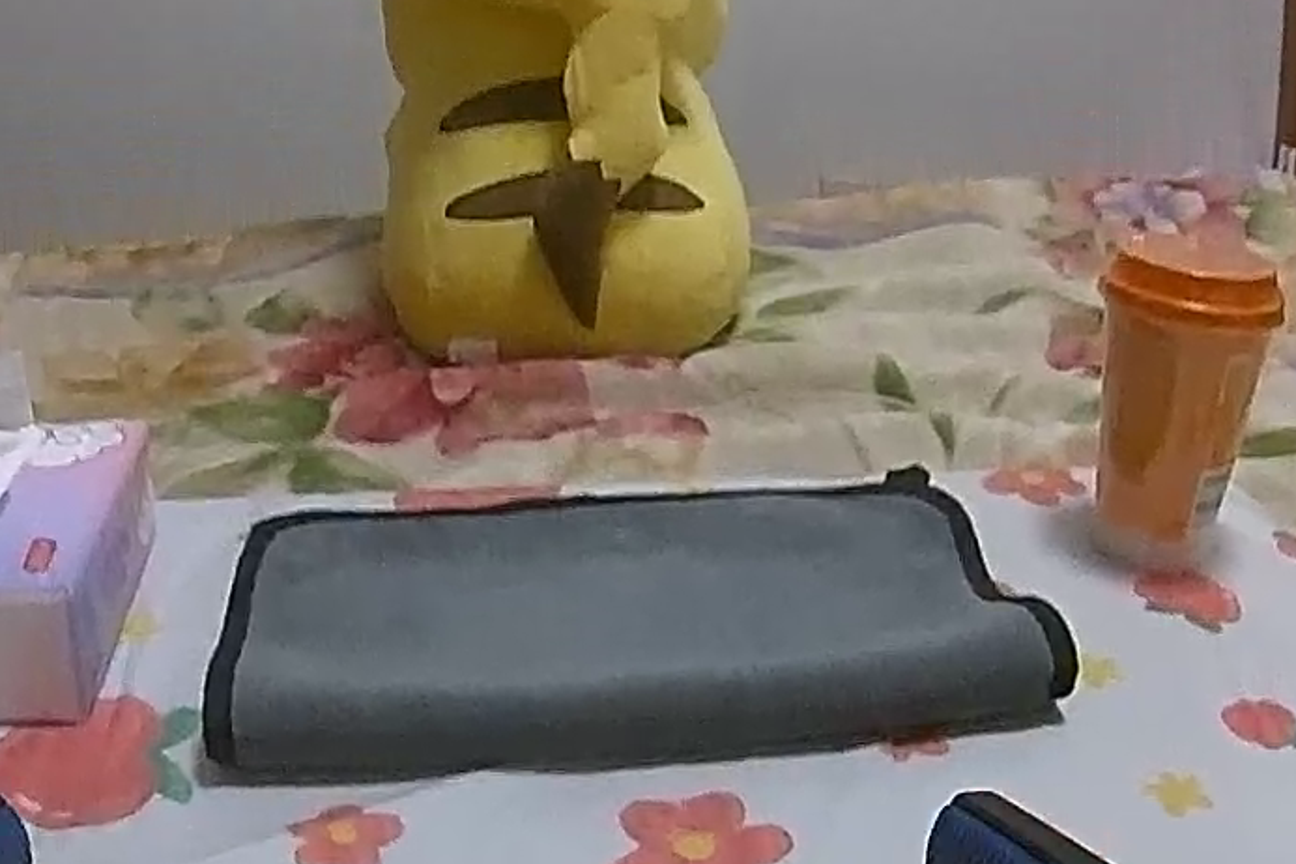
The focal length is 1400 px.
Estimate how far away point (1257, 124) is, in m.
1.91
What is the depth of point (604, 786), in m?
0.45
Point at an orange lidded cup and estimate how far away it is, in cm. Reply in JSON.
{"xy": [1182, 408], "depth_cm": 53.7}
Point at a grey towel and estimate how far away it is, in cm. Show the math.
Pixel: (627, 642)
Opposite edges: (211, 657), (1045, 601)
Span in the image = √((1045 - 211)² + (657 - 601)²) = 836 px
True span ≈ 30.3 cm
Depth = focal length · true span / span in the image = 1400 · 30.3 / 836 = 50.7 cm
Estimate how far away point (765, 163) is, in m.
1.90
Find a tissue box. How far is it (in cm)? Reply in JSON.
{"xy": [0, 586], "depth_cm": 46.5}
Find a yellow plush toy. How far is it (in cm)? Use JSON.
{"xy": [571, 90], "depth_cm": 79.4}
